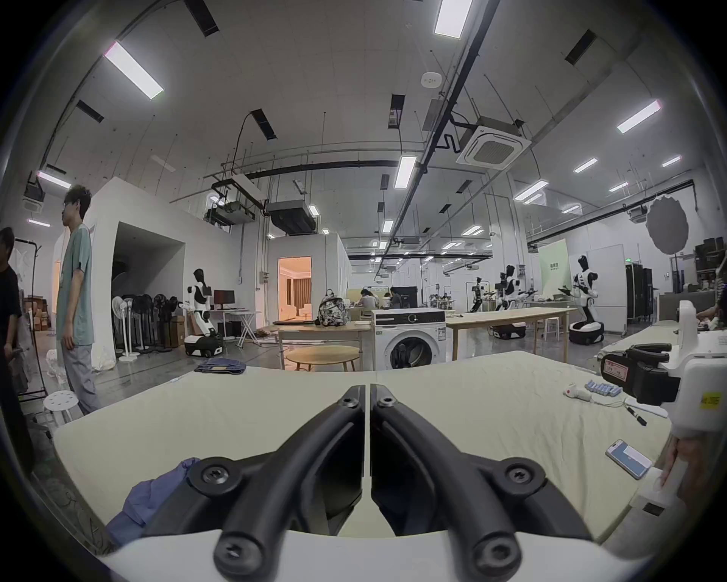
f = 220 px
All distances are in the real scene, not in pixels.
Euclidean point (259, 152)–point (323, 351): 19.8 feet
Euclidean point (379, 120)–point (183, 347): 22.6 feet
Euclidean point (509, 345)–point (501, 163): 11.4 feet
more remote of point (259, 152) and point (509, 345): point (259, 152)
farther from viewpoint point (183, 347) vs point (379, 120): point (379, 120)
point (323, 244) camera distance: 22.1 feet
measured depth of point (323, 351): 7.0 feet
